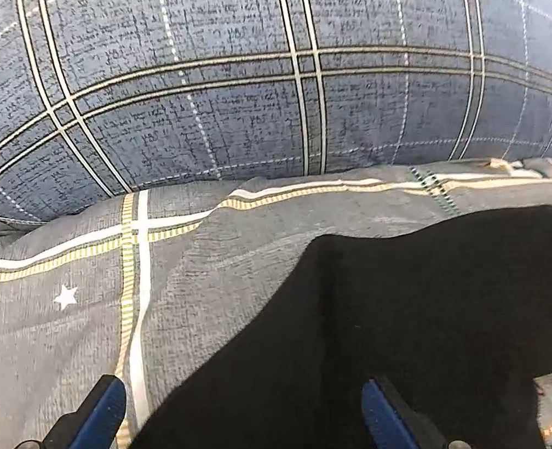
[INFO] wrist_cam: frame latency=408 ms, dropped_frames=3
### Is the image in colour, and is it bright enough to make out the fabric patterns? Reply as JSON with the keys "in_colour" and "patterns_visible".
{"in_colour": true, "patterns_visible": true}

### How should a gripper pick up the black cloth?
Pinch a fold of the cloth gently and lift it slowly so it doesn't drag the fabric underneath.

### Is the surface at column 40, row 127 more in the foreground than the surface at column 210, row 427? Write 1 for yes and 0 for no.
0

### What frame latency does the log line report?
408 ms

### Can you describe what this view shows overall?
The view shows soft fabrics close together, with a blue plaid padded item at the top and a grey cloth with white and yellow stripes below it. A black cloth lies over the grey one, and the tips of a gripper show at the bottom edge.

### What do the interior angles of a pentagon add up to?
540 degrees

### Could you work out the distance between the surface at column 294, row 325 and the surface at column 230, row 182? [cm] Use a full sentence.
From the surface at column 294, row 325 to the surface at column 230, row 182 it is 13.0cm.

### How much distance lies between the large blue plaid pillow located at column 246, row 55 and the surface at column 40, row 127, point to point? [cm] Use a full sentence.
Measured point to point, the large blue plaid pillow located at column 246, row 55 and the surface at column 40, row 127 are 13.6cm apart.

